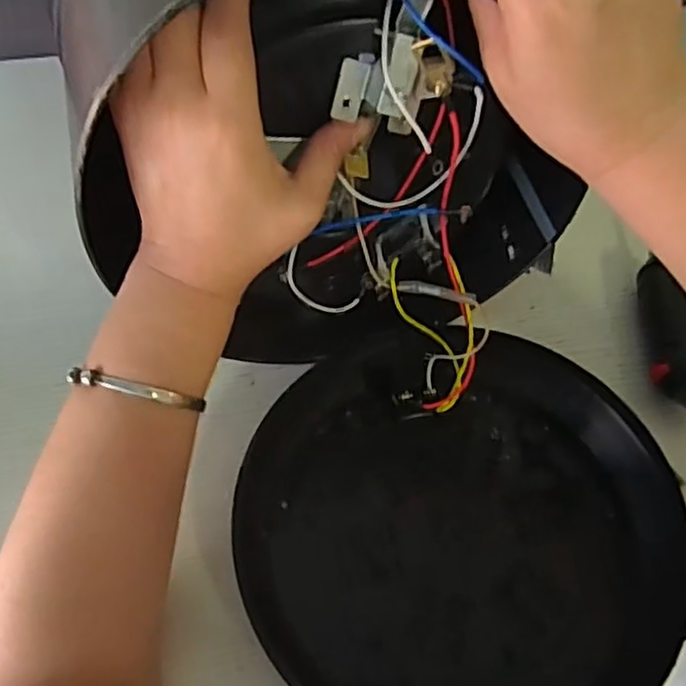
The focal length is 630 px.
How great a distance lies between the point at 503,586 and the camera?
13.91 inches

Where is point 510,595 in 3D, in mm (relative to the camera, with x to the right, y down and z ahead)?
(100, 151, 351)

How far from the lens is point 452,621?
1.115ft

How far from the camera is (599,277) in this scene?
1.648 ft

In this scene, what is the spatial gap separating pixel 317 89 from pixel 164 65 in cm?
6.6

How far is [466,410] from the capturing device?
0.414 meters

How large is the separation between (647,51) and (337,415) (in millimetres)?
245

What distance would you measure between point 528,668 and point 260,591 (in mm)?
158

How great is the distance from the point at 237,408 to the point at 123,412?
5.38 inches

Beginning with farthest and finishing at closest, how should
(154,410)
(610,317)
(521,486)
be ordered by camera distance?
(610,317) → (521,486) → (154,410)

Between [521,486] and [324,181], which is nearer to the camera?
[324,181]

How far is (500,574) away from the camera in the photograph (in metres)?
0.357

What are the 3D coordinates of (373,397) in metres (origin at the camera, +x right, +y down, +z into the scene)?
(0.020, 0.038, 0.404)

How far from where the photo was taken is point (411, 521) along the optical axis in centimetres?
37.0

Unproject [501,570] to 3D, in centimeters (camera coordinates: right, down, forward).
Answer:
(9.6, 13.8, 35.9)

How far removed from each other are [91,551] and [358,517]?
0.514ft

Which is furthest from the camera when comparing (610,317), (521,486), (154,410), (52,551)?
(610,317)

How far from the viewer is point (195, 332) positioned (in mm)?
296

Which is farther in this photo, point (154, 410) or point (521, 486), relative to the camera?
point (521, 486)

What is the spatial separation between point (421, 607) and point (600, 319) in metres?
0.267

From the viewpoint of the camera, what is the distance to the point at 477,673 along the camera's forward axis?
32.3 cm

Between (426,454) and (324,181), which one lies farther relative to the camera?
(426,454)

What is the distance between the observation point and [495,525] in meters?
0.374
